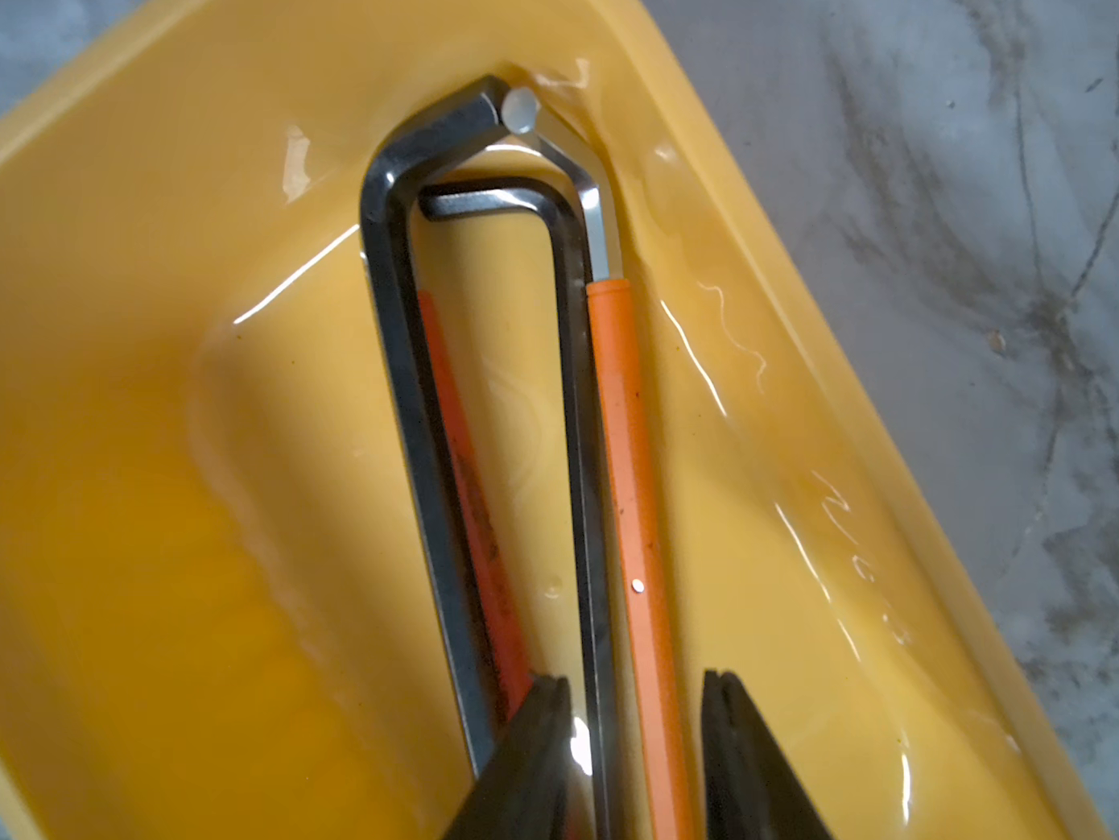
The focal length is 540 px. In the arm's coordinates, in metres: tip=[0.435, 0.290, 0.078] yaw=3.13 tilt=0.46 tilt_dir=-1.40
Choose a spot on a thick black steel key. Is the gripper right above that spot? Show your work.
Thick black steel key: pixel (413, 416)
Where the gripper would land: (656, 607)
Offset right in the image ~ -0.058 m
Offset up in the image ~ 0.044 m
Image right, in the arm's axes = (cos(yaw), sin(yaw)) = (cos(3.13), sin(3.13)) = (-1.000, 0.012)
Image up, in the arm's axes = (-sin(yaw), cos(yaw)) = (-0.012, -1.000)
Move = offset right * image right + offset up * image up = -0.058 * (-1.000, 0.012) + 0.044 * (-0.012, -1.000) = (0.057, -0.045) m
Goal = tip + move = (0.435, 0.290) + (0.057, -0.045) = (0.492, 0.245) m
Length of the move = sqrt(0.057**2 + (-0.045)**2) = 0.073 m
Lined up (within 0.02 m)? 0.073 >= 0.02, so no
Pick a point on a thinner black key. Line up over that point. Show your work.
Thinner black key: pixel (576, 383)
Where the gripper would land: (656, 607)
Offset right in the image ~ -0.020 m
Offset up in the image ~ 0.053 m
Image right, in the arm's axes = (cos(yaw), sin(yaw)) = (cos(3.13), sin(3.13)) = (-1.000, 0.012)
Image up, in the arm's axes = (-sin(yaw), cos(yaw)) = (-0.012, -1.000)
Move = offset right * image right + offset up * image up = -0.020 * (-1.000, 0.012) + 0.053 * (-0.012, -1.000) = (0.019, -0.053) m
Goal = tip + move = (0.435, 0.290) + (0.019, -0.053) = (0.454, 0.237) m
Length of the move = sqrt(0.019**2 + (-0.053)**2) = 0.056 m
Lined up to begin with (within 0.02 m)? 0.056 >= 0.02, so no
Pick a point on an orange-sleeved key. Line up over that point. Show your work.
Orange-sleeved key: pixel (639, 500)
Where the gripper would land: (656, 607)
Offset right in the image ~ -0.004 m
Offset up in the image ~ 0.025 m
Image right, in the arm's axes = (cos(yaw), sin(yaw)) = (cos(3.13), sin(3.13)) = (-1.000, 0.012)
Image up, in the arm's axes = (-sin(yaw), cos(yaw)) = (-0.012, -1.000)
Move = offset right * image right + offset up * image up = -0.004 * (-1.000, 0.012) + 0.025 * (-0.012, -1.000) = (0.004, -0.025) m
Goal = tip + move = (0.435, 0.290) + (0.004, -0.025) = (0.439, 0.265) m
Length of the move = sqrt(0.004**2 + (-0.025)**2) = 0.025 m
Lined up to begin with (within 0.02 m)? 0.025 >= 0.02, so no
